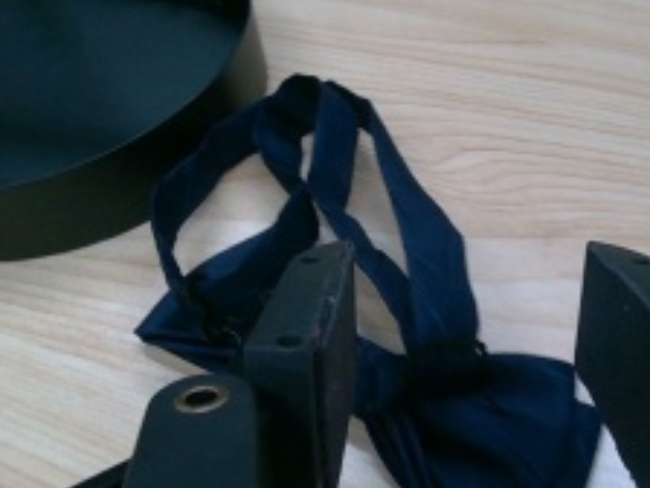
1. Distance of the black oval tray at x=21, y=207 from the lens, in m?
0.186 m
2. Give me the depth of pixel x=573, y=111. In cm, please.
22.0 cm
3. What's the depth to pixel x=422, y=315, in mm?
136 mm
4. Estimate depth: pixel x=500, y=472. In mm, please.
136 mm
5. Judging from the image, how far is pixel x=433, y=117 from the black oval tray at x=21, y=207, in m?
0.133 m
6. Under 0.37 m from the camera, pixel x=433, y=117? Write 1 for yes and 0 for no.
1
